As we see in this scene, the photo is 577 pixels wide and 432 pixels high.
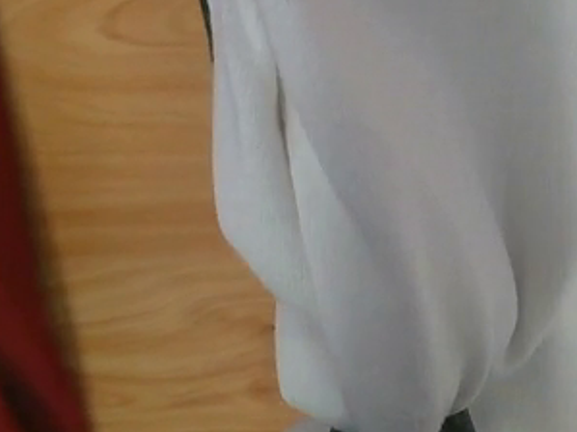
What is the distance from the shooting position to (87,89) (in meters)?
0.218

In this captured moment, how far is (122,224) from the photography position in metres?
0.227

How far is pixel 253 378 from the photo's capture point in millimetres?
223

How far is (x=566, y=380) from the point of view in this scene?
6.55 inches

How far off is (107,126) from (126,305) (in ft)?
0.177

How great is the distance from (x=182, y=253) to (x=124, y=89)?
0.046m

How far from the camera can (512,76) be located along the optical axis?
0.492 ft

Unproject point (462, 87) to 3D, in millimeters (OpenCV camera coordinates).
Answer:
(34, -25, 149)

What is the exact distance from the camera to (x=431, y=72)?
0.147m

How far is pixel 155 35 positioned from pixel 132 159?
0.114ft

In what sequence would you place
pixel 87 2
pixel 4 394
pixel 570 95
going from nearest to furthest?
pixel 570 95 → pixel 87 2 → pixel 4 394

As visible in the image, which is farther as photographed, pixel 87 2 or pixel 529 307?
pixel 87 2

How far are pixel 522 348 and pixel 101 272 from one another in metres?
0.131

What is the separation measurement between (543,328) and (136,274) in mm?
123

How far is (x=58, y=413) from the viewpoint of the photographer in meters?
0.245

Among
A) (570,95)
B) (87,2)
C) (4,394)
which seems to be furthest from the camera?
(4,394)

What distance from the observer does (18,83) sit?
0.227 meters

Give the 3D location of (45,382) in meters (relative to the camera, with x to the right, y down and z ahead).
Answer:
(-0.074, 0.052, 0.241)

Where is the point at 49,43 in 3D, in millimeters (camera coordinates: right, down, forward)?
(-62, -45, 219)

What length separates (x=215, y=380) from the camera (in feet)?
0.754

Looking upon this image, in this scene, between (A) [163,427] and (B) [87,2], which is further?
(A) [163,427]

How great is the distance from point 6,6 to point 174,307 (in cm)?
9.2

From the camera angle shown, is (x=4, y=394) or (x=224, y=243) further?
(x=4, y=394)
